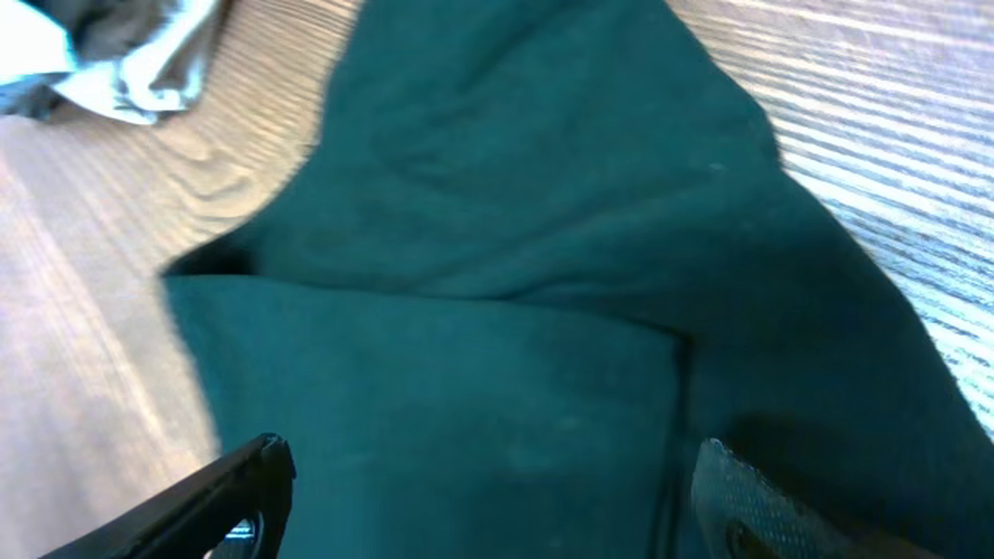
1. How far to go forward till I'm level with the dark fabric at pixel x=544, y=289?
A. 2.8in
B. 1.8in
A.
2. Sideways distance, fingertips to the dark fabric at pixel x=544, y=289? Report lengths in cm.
right: 1.6cm
